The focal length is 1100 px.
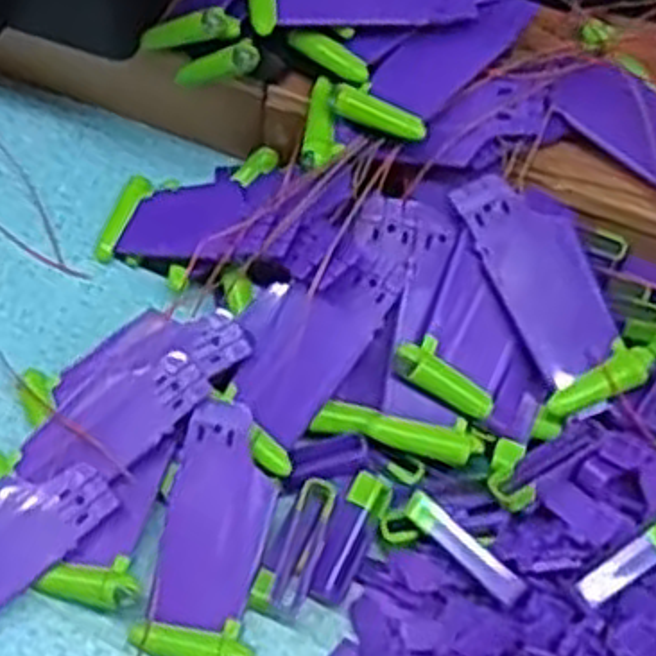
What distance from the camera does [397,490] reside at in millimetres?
425

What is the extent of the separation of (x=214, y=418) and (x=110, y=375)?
45 mm

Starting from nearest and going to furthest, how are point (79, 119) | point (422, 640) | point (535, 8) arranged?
point (422, 640) < point (535, 8) < point (79, 119)

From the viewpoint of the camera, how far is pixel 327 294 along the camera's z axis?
0.422m

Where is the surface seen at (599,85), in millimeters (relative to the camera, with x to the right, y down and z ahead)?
(103, -94, 433)

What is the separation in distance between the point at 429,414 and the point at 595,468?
0.058 meters

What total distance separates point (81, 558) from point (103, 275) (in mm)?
125

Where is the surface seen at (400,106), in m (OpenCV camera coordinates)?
(0.028, -0.086, 0.429)

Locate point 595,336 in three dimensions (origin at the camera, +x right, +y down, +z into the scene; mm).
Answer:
(94, 1, 422)

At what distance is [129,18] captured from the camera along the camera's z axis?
1.431ft

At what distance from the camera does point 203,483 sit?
410 mm

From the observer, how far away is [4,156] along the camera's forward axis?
50.2cm

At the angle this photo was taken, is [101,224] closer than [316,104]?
No

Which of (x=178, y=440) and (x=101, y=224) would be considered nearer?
(x=178, y=440)

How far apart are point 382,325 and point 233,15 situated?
0.137 m

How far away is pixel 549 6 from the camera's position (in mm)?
456

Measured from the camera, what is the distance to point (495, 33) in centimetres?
44.3

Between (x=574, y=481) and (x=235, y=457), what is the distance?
0.117 meters

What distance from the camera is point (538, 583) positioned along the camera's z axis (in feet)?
1.314

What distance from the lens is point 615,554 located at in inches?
15.87

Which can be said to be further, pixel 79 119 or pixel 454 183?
pixel 79 119

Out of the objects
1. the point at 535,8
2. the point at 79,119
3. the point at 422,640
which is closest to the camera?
the point at 422,640
